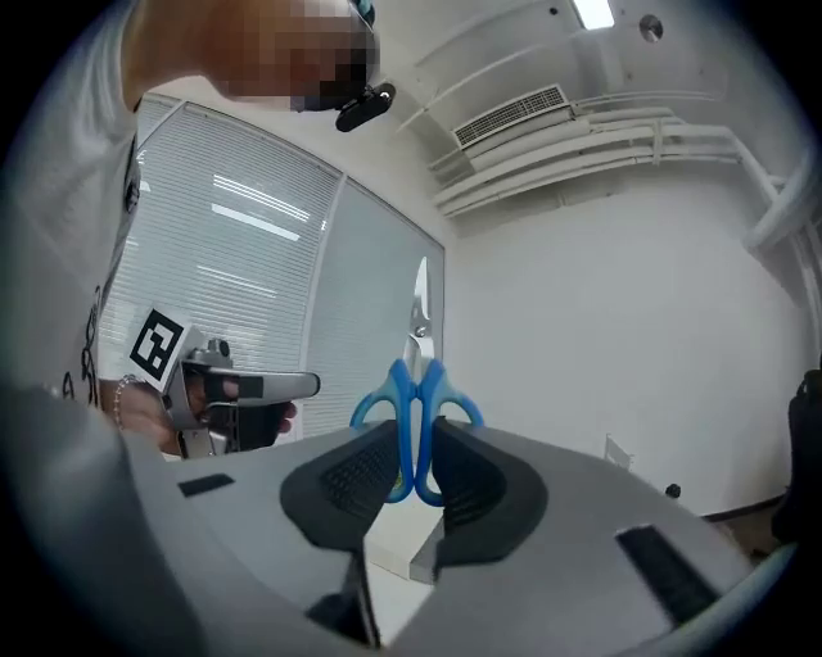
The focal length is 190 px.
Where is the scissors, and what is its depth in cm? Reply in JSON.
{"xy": [401, 389], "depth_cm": 10.4}
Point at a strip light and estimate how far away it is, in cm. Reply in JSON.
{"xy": [275, 231], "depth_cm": 74.4}
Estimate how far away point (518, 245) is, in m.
1.56
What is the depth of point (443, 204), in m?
1.70
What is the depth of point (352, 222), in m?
1.04
